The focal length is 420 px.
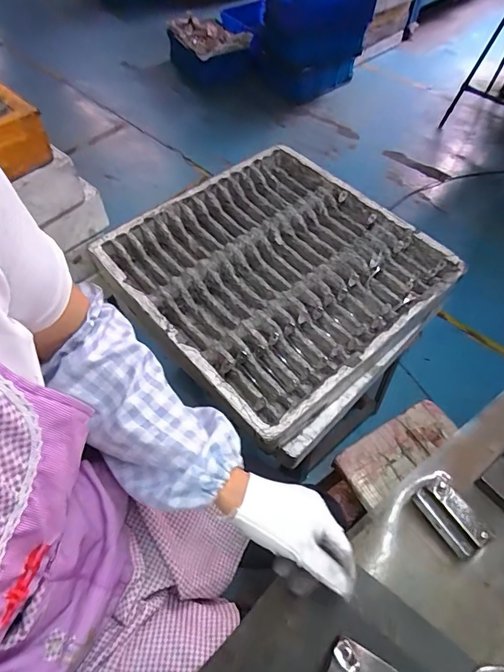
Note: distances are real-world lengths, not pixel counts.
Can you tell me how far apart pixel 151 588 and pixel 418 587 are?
0.284 meters

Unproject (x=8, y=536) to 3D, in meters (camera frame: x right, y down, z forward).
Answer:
(-0.159, 0.131, 0.274)

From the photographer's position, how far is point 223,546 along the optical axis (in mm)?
540

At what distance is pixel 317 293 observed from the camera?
2.617 ft

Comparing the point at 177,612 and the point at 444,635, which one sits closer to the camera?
the point at 444,635

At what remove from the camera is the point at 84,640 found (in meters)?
0.372

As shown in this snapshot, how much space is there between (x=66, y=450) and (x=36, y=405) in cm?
5.4

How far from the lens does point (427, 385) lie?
150.0 cm

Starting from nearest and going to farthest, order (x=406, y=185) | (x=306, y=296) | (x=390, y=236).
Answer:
1. (x=306, y=296)
2. (x=390, y=236)
3. (x=406, y=185)

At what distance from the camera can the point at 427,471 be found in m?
0.483

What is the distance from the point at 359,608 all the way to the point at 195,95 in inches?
108.95

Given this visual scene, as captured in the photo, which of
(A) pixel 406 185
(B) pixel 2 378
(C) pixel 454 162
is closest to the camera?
(B) pixel 2 378

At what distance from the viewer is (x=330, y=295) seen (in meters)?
0.790

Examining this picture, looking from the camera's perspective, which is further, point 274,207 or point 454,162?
point 454,162

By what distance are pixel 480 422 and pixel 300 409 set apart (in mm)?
249

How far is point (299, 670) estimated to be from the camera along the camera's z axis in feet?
1.190

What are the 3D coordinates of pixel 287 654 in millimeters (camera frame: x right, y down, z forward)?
(32, 285, 375)

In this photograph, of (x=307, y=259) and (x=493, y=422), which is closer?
(x=493, y=422)

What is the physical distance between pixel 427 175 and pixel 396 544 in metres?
2.130

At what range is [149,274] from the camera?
0.869 metres

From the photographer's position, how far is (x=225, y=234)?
36.52 inches

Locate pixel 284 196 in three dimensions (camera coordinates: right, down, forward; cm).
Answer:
(7.6, -33.2, 99.6)

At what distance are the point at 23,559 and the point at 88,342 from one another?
183 mm
